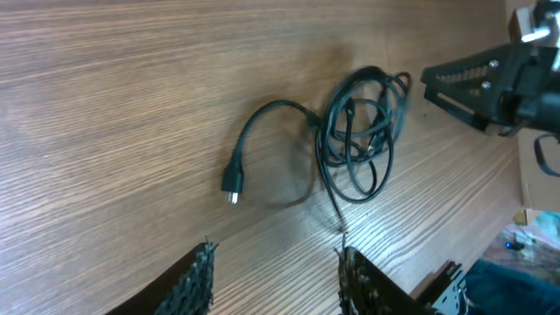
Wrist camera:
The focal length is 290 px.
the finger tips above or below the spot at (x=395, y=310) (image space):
above
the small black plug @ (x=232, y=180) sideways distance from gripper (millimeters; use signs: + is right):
-47
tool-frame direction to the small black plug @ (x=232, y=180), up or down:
down
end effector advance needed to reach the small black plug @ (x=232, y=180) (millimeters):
172
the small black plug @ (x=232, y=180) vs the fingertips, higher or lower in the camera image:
higher
